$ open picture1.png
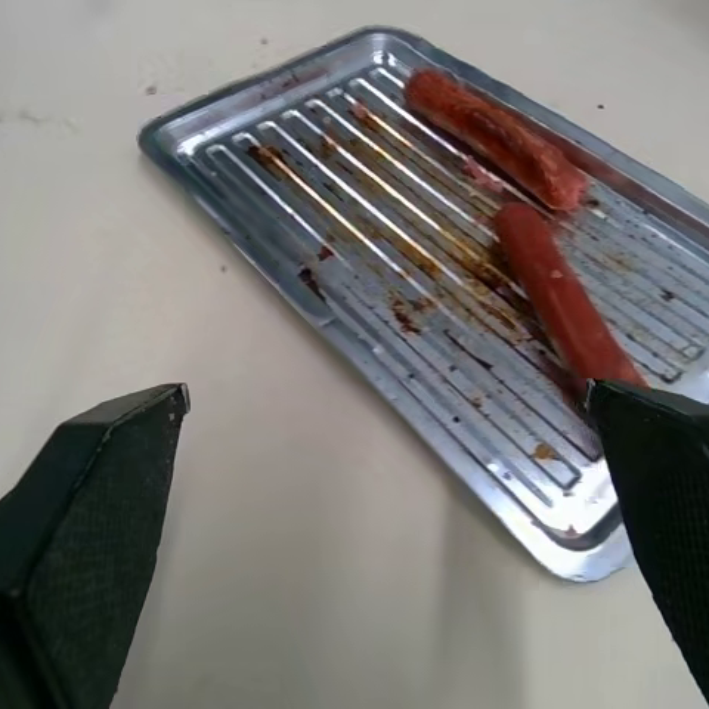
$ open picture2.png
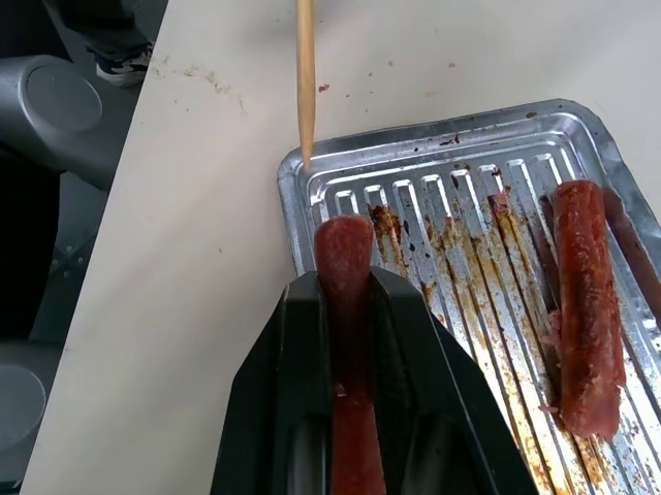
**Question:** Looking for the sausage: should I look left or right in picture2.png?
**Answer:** right

